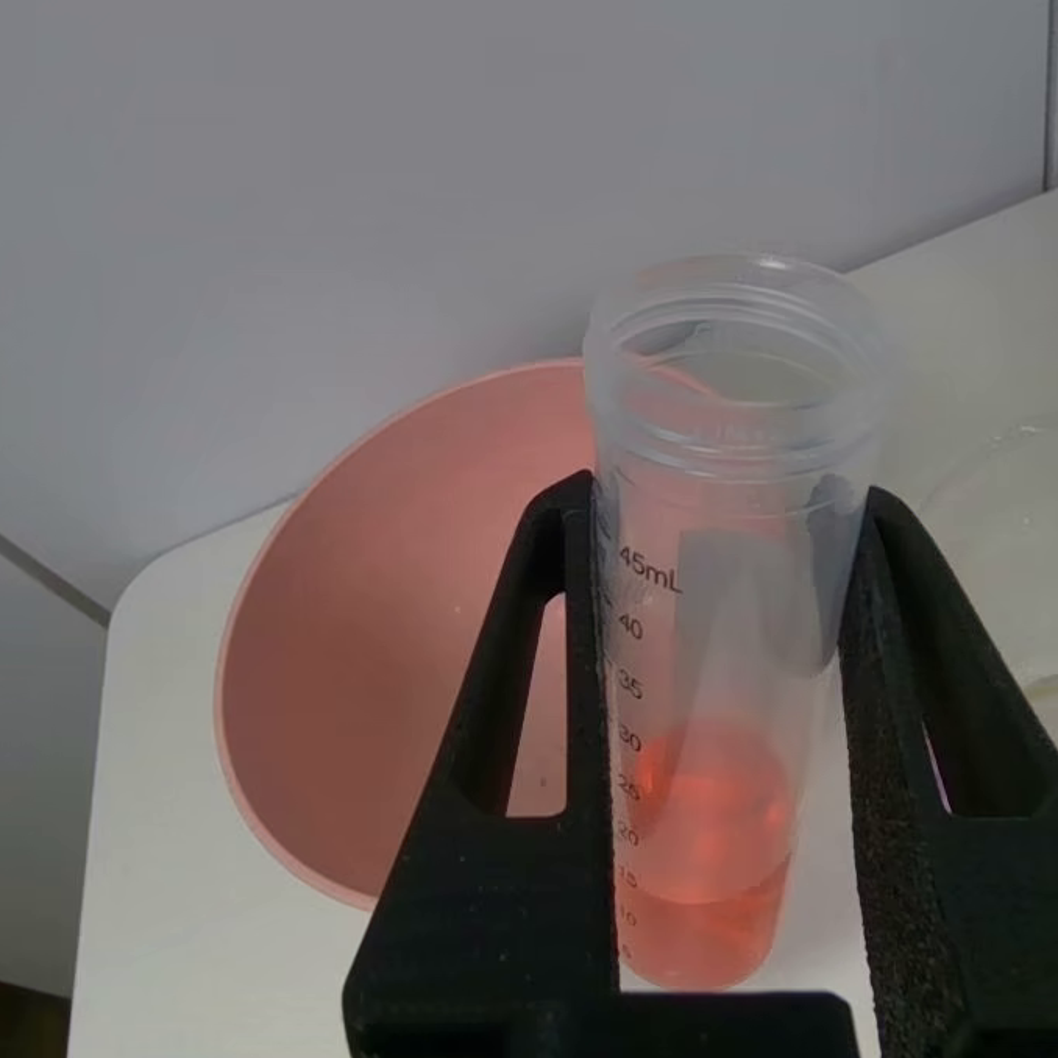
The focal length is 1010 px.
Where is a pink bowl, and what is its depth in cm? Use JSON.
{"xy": [367, 585], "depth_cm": 29.4}
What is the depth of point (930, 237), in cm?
37.3
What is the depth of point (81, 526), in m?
0.37
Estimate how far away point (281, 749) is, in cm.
25.4
